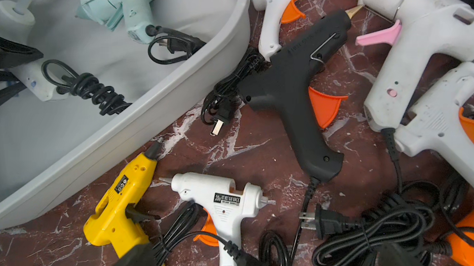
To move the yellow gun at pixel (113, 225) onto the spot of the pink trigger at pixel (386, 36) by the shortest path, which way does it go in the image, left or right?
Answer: right
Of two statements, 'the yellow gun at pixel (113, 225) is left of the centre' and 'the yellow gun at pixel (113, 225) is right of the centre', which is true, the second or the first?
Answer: the first
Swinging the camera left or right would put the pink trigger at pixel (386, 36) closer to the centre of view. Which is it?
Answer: right
